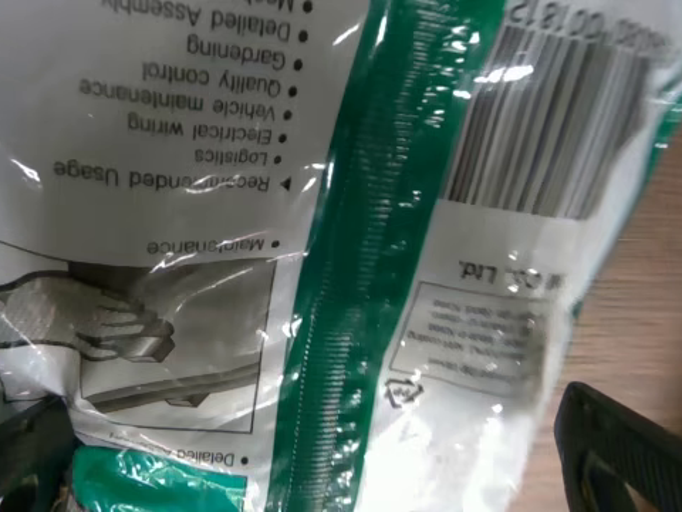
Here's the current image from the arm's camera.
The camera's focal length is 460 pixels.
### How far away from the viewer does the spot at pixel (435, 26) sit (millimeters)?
about 81 mm

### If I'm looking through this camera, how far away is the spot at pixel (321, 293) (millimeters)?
about 93 mm

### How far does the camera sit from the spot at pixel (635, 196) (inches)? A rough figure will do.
about 4 in

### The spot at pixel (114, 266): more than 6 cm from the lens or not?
yes

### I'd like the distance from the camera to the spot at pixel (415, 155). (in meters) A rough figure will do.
about 0.09 m

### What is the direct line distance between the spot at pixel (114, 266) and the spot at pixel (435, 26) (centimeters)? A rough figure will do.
about 7 cm

